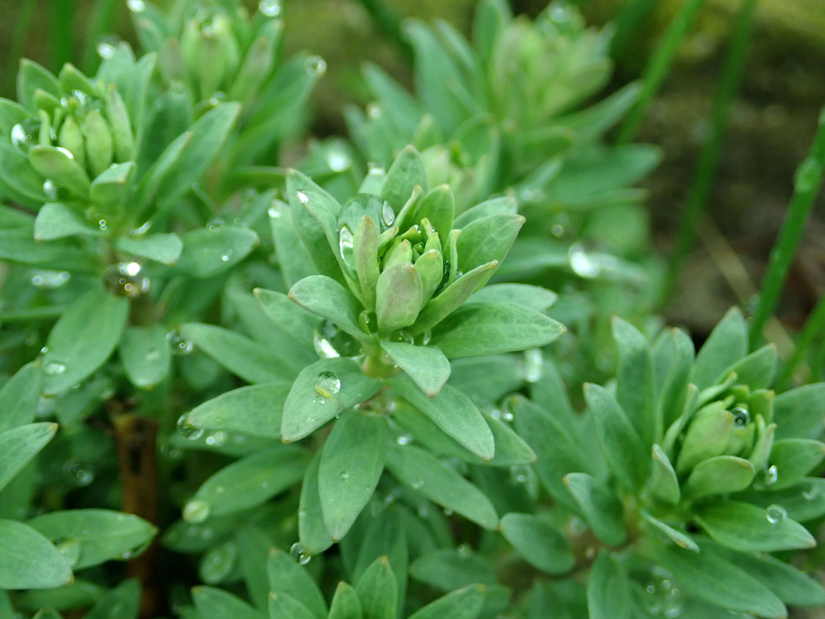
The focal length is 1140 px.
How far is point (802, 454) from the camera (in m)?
0.18
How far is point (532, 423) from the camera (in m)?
0.20
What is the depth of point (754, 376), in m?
0.19
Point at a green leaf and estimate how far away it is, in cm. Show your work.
Position in the image: (493, 330)
Endpoints: (432, 335), (563, 327)
Span in pixels = sqrt((563 - 432)^2 + (335 - 327)^2) = 131 px
Physical span ≈ 2.0 cm
Distance from the camera = focal length * physical span / span in pixels = 1140 * 2.0 / 131 = 17.4 cm
